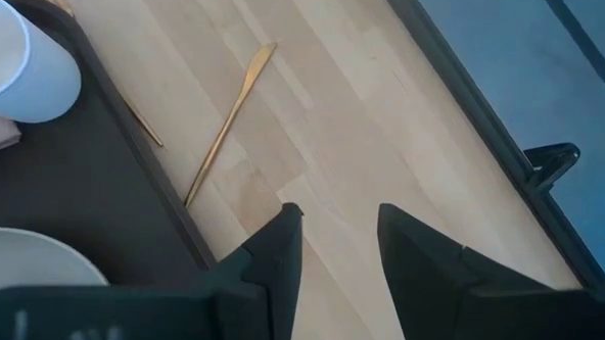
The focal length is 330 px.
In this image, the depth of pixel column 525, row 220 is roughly 15.2in.
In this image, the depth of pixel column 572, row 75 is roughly 55.4in.
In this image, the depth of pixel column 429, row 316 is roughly 2.8in.
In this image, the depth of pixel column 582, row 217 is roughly 53.1in.
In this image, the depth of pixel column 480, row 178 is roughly 15.1in.
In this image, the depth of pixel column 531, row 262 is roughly 15.0in.
